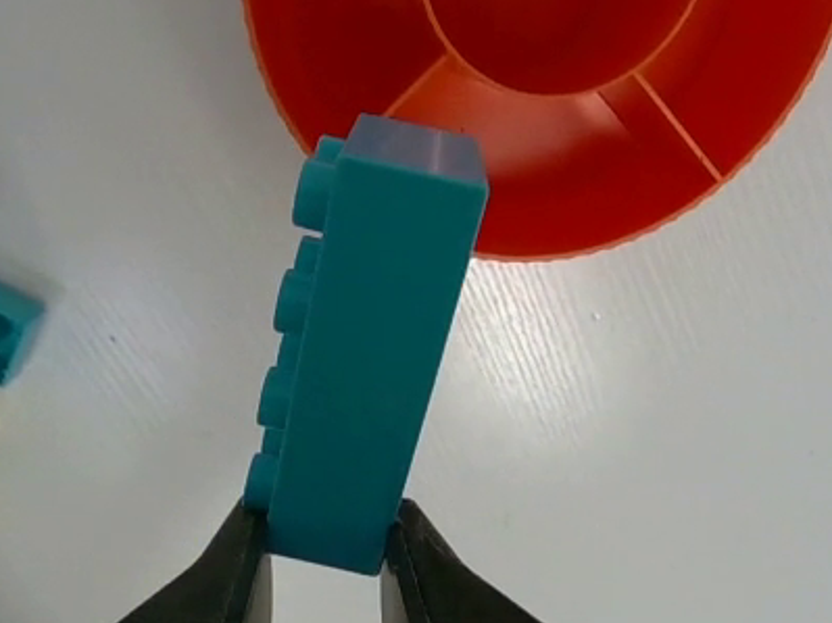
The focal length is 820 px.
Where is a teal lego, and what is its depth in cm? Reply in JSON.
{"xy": [395, 194], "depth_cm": 10.7}
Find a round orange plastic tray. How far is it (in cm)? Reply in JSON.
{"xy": [622, 34], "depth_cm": 20.3}
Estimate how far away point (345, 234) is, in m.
0.110
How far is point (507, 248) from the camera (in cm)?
22.8
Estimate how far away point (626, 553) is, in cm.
37.2
